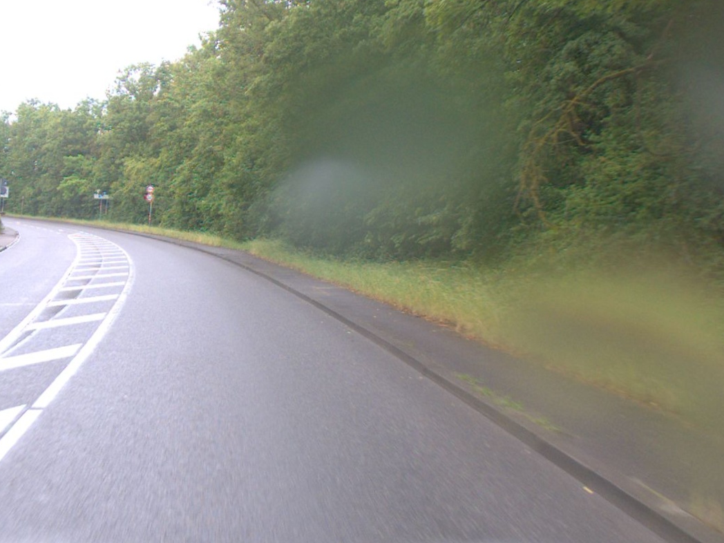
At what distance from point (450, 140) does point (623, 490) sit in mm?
20363

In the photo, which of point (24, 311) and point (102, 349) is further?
point (24, 311)

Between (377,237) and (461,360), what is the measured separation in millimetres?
23264

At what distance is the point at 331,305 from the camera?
64.2 feet

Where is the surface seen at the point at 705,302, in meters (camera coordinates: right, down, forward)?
(4.98, 0.42, 16.77)

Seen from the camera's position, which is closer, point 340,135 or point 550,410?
point 550,410

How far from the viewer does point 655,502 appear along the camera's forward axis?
621cm

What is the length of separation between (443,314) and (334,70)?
21437 millimetres

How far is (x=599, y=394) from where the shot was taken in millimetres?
9979

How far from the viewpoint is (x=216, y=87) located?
74696 mm

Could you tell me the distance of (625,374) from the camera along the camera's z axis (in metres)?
10.4

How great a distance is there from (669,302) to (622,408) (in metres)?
8.42

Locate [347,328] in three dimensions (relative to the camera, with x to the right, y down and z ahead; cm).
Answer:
(-22, 80, 1648)

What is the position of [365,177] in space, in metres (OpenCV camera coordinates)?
(0.10, -2.75, 34.57)

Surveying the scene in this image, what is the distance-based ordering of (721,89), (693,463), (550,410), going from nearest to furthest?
1. (693,463)
2. (550,410)
3. (721,89)

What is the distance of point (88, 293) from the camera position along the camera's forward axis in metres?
23.0

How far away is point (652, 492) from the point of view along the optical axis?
21.0 ft

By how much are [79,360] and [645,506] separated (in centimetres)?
751

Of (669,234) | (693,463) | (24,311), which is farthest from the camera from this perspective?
(669,234)

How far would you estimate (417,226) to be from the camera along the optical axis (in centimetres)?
3263

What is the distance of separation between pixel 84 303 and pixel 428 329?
23.8ft

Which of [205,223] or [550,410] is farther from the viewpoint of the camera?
[205,223]

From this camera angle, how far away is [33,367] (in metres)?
11.4
